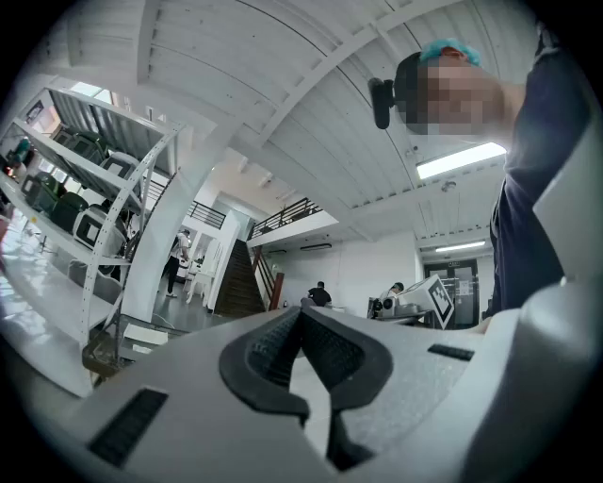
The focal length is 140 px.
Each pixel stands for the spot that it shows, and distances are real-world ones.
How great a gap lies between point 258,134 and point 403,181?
2.17 meters

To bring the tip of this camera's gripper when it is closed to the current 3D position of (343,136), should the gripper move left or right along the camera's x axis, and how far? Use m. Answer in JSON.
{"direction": "right", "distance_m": 0.501}

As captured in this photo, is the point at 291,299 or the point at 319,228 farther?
the point at 291,299

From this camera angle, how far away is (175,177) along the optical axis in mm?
921

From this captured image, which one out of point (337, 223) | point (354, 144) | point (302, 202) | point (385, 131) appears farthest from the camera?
point (302, 202)

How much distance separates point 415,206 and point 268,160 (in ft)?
8.56

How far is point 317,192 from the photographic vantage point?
7.196ft

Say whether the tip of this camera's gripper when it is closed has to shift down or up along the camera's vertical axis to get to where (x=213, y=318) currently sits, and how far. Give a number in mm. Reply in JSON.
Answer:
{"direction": "down", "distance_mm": 1524}

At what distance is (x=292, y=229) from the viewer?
411.6cm

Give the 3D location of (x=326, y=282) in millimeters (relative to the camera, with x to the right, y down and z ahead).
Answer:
(785, 1286, 4106)

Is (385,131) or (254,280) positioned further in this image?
(254,280)

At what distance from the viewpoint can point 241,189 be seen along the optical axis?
6722mm

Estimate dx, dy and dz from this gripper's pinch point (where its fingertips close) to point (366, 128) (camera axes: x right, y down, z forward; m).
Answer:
(0.729, -1.279, 1.136)

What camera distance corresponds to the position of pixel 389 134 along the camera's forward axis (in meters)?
1.22

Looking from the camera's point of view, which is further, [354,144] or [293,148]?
[293,148]

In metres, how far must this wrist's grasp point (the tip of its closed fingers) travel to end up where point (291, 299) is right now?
5.14

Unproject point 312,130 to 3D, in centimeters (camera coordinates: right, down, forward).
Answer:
(14.3, -128.3, 142.6)

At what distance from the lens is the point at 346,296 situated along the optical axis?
3.48m

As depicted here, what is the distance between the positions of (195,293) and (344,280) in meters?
4.36

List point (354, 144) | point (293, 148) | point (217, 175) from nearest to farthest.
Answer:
point (354, 144) < point (293, 148) < point (217, 175)

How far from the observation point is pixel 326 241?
4.56 m

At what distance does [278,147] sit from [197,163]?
1.10m

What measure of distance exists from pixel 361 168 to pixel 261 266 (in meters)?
4.70

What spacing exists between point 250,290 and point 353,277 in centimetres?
309.0

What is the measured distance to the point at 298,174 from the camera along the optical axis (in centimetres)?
195.4

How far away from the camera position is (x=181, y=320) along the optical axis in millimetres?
1733

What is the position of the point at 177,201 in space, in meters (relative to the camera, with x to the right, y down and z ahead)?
(-1.009, -0.315, 0.934)
